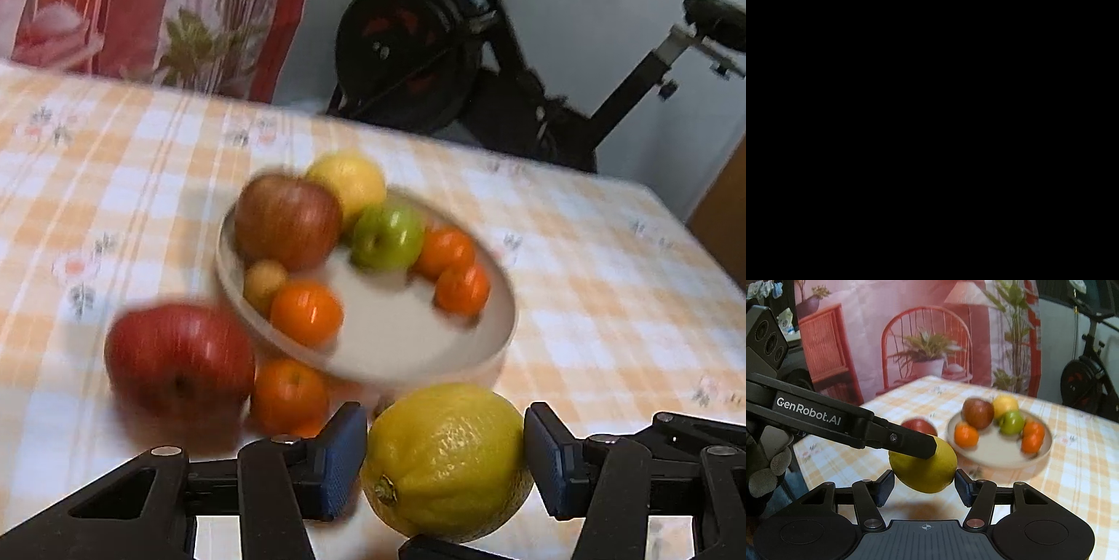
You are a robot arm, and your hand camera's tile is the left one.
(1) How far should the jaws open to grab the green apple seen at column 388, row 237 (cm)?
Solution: ~4.6 centimeters
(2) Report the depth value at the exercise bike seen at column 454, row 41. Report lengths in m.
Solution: ~1.296 meters
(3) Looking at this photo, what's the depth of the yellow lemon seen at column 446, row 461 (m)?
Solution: ~0.141 meters
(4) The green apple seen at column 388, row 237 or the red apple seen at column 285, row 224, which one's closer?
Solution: the red apple
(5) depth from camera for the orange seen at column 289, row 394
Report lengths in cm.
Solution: ~23.7 centimeters
